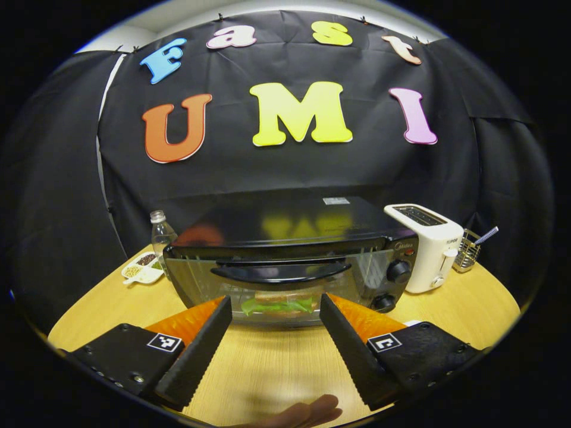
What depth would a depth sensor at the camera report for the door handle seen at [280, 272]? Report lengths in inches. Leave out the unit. 6.6
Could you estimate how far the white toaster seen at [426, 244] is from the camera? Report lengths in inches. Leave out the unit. 9.6
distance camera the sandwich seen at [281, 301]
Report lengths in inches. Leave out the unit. 8.9
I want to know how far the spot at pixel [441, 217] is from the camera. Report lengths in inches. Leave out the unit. 11.4
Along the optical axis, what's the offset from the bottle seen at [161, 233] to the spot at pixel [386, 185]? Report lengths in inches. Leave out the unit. 11.3
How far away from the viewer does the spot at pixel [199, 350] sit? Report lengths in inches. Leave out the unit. 2.5
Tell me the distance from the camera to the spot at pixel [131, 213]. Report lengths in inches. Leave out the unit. 24.0
